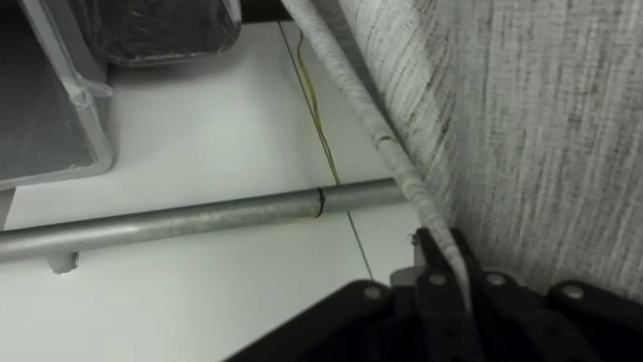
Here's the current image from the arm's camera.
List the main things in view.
Metal pipe, fabric, yellow wire, white surface, black gripper, grey and dark objects
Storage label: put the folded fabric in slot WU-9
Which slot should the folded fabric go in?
The folded fabric should go in slot WU-9.
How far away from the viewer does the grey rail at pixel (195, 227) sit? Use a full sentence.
From the viewpoint of this photo, the grey rail at pixel (195, 227) is 28.6 inches away.
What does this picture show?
A close view of a grey metal pipe in front of a white surface, with pale streaked fabric on the right and a black gripper at the bottom.
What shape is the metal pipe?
It is a long, straight cylinder.
